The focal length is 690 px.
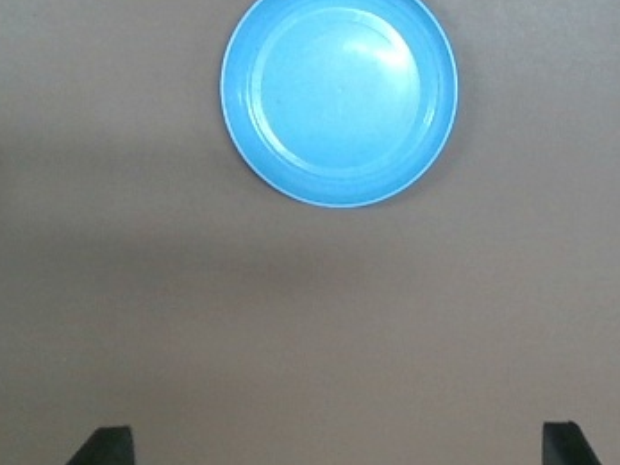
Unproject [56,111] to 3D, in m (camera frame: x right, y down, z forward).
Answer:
(-0.220, -0.107, 0.625)

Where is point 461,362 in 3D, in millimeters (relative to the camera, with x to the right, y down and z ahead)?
(141, 120, 638)

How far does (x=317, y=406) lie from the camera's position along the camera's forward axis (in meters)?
0.664

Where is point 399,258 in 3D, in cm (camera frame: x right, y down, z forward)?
(8.1, 2.3, 62.1)

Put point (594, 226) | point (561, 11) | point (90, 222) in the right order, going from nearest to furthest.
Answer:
point (561, 11) → point (594, 226) → point (90, 222)

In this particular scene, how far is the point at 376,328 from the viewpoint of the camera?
63.9cm

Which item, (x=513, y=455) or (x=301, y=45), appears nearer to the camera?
(x=301, y=45)

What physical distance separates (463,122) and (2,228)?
425mm

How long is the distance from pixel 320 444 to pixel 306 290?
15.2 centimetres

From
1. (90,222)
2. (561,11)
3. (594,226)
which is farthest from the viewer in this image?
(90,222)

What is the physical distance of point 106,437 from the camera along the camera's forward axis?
14.8 centimetres

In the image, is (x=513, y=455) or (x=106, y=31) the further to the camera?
(x=513, y=455)

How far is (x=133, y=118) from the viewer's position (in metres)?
0.619

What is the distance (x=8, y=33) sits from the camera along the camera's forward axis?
2.012 ft

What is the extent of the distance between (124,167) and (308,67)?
0.188 meters

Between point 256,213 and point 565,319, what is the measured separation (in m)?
0.296

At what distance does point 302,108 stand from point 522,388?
1.074 ft

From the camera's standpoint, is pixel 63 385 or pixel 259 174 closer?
pixel 259 174

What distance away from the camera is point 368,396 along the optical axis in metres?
0.656

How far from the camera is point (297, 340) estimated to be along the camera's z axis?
0.650 metres

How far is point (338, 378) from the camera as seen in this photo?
0.654 m

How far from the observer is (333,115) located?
588 mm

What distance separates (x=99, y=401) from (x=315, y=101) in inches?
13.83
